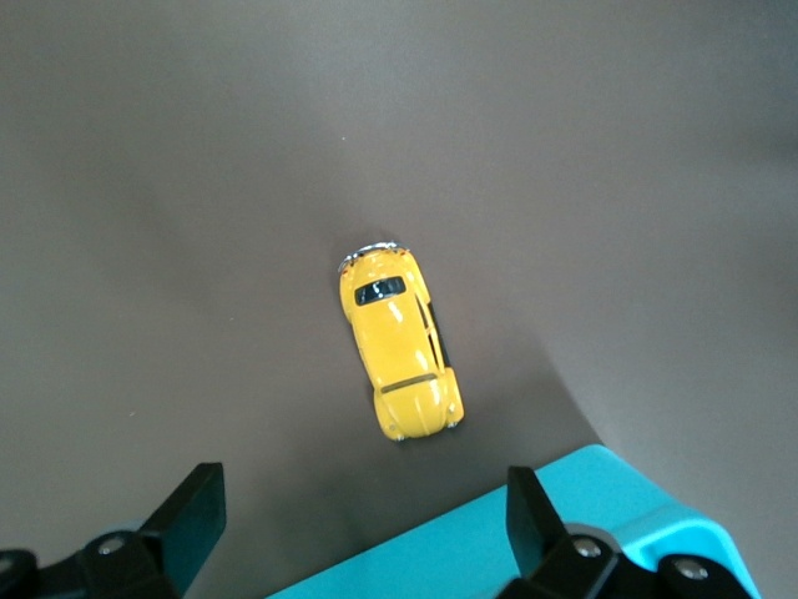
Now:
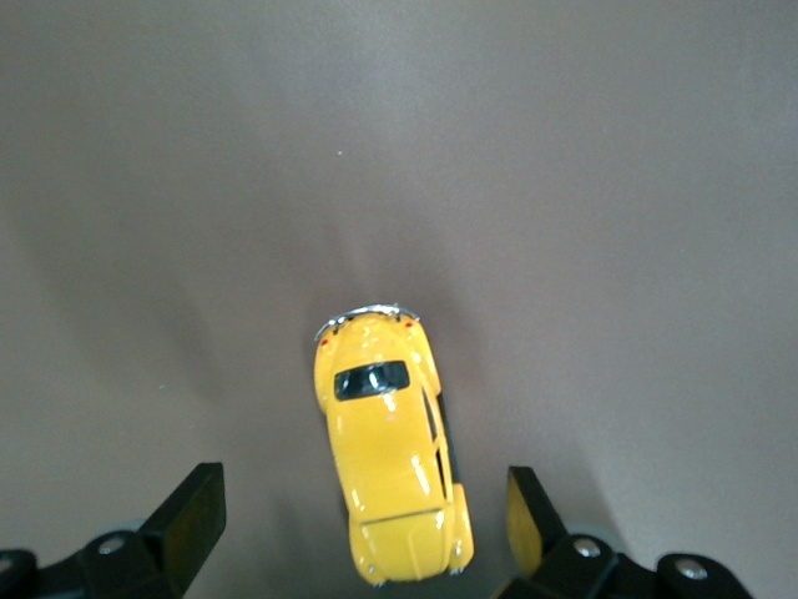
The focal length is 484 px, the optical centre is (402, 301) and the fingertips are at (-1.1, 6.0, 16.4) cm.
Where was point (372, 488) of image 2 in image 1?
[386, 364]
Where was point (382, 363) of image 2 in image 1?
[386, 279]
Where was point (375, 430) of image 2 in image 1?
[385, 324]
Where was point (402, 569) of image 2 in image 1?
[413, 425]
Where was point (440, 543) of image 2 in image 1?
[438, 404]
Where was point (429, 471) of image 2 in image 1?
[425, 350]
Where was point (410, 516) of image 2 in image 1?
[415, 382]
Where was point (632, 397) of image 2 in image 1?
[570, 294]
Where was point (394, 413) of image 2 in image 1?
[397, 311]
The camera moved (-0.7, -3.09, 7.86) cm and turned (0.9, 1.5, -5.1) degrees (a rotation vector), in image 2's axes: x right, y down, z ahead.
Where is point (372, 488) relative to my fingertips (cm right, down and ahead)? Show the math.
In image 1: (386, 364)
Lens distortion: small
Without the rotation = (386, 364) rotated by (-0.9, -1.5, 5.1) degrees = (367, 370)
Shift in y = 370 − 488 = -118 px
Pixels from centre = 370 − 301 = 69 px
Depth = (focal length × move down − pixels from centre × move ahead) / shift = (484 × (-3.09) − 69 × 7.86) / (-118) = (-1495.56 − 542.34) / (-118) = -2037.9 / (-118) = 17.3 cm
Right of the camera = (x − centre x) × depth / focal length = (372 − 402) × 17.3 / 484 = -1.1 cm
Down from the camera = (y − centre y) × depth / focal length = (488 − 301) × 17.3 / 484 = 6.7 cm
From the fingertips = (right, down, depth) − fingertips = (-1.1, 6.7, 17.3) − (-1.1, 6.0, 16.4) = (0.0, 0.7, 0.9) cm
Would the fingertips close on that exact spot? maybe
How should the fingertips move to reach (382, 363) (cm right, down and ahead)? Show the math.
In image 1: (386, 279)
Lens distortion: small
Without the rotation = (386, 279) rotated by (-0.9, -1.5, 5.1) degrees = (375, 285)
Shift in y = 285 − 363 = -78 px
Pixels from centre = 285 − 301 = -16 px
Depth = (focal length × move down − pixels from centre × move ahead) / shift = (484 × (-3.09) − (-16) × 7.86) / (-78) = (-1495.56 − (-125.76)) / (-78) = -1369.8 / (-78) = 17.6 cm
Right of the camera = (x − centre x) × depth / focal length = (382 − 402) × 17.6 / 484 = -0.7 cm
Down from the camera = (y − centre y) × depth / focal length = (363 − 301) × 17.6 / 484 = 2.3 cm
From the fingertips = (right, down, depth) − fingertips = (-0.7, 2.3, 17.6) − (-1.1, 6.0, 16.4) = (0.4, -3.7, 1.2) cm
Would the fingertips close on that exact spot? no
